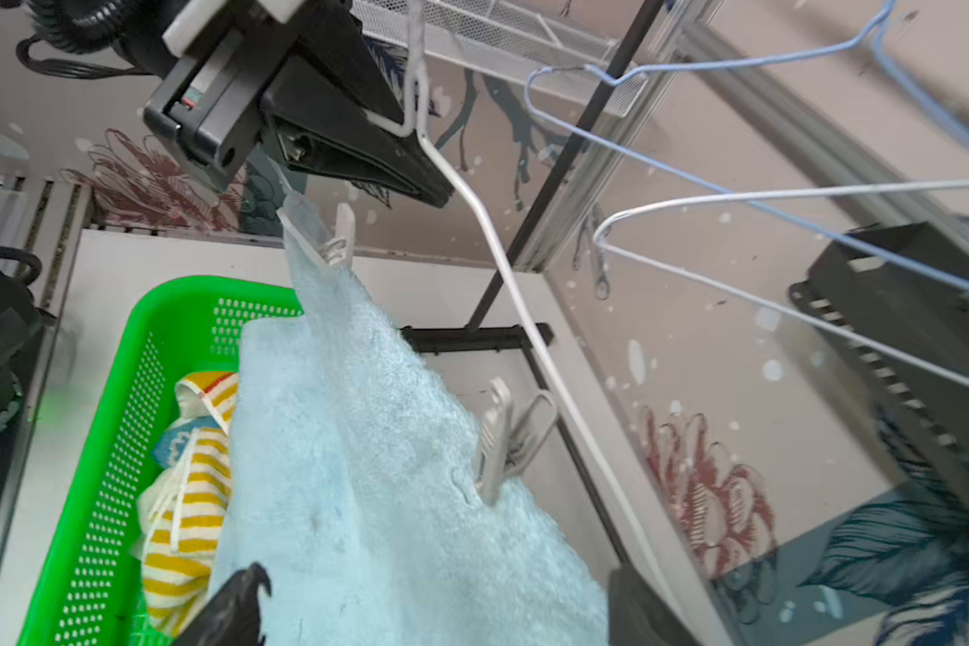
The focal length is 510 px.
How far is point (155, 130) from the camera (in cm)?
17.6
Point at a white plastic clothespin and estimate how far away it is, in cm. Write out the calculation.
Pixel: (507, 452)
Opposite edges: (479, 438), (536, 452)
Span in pixels = sqrt((536 - 479)^2 + (452 - 438)^2) = 59 px
Real span: about 2.5 cm
Depth = focal length * real span / span in pixels = 510 * 2.5 / 59 = 21.6 cm
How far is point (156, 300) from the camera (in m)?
0.480
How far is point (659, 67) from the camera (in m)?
0.696
